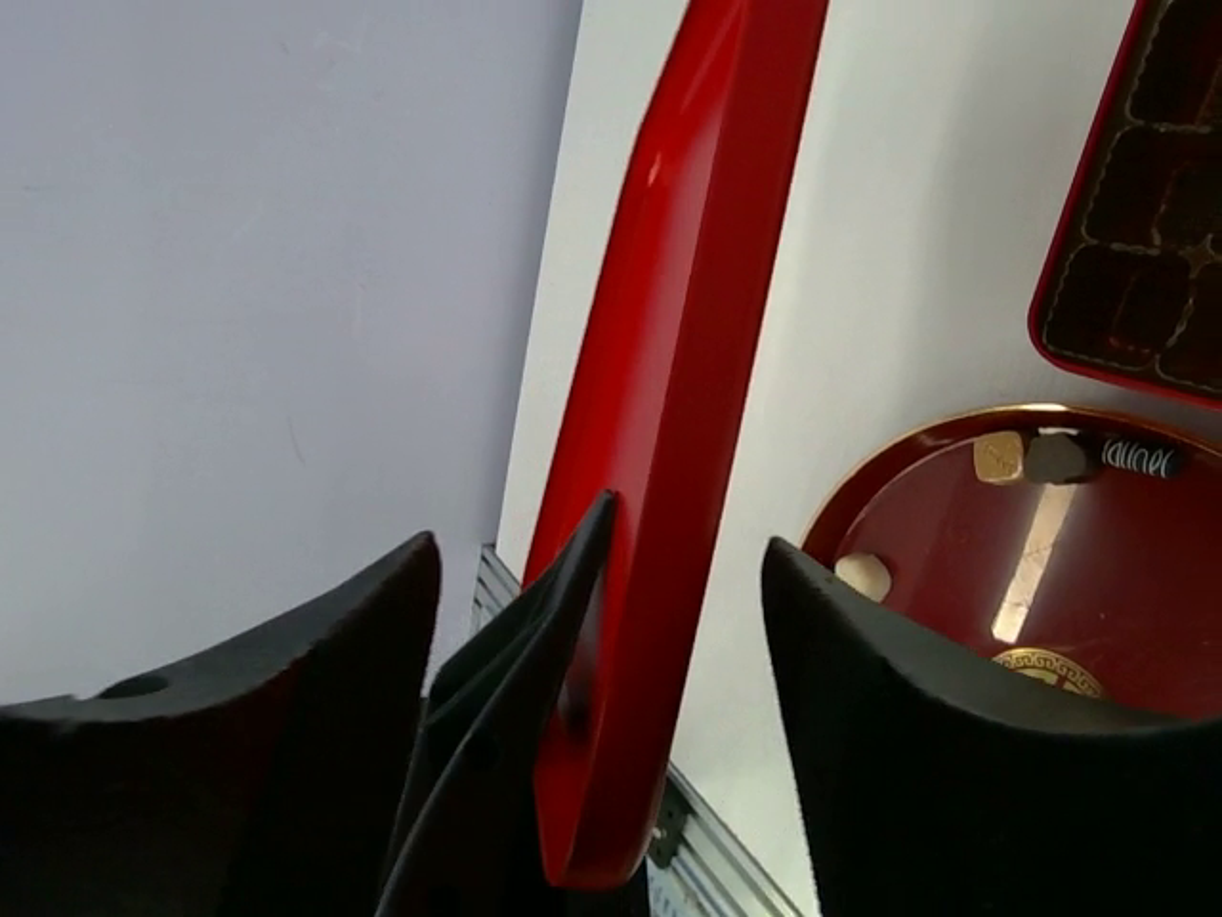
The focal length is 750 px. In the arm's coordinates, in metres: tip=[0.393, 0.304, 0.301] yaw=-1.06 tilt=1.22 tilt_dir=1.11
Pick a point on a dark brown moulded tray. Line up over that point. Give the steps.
Dark brown moulded tray: pixel (1127, 310)
Where the gripper would land: (1176, 511)
Offset right in the image ≈ -0.014 m
Offset up in the image ≈ 0.083 m
Image right, in the arm's axes = (cos(yaw), sin(yaw)) = (cos(-1.06), sin(-1.06)) = (0.489, -0.872)
Image up, in the arm's axes = (-sin(yaw), cos(yaw)) = (0.872, 0.489)
Move = offset right * image right + offset up * image up = -0.014 * (0.489, -0.872) + 0.083 * (0.872, 0.489) = (0.066, 0.053) m
New position = tip + move = (0.393, 0.304) + (0.066, 0.053) = (0.459, 0.357) m
Length of the move = sqrt(0.066^2 + 0.053^2) = 0.085 m
Lined up before the move (within 0.02 m)? 0.085 >= 0.02, so no
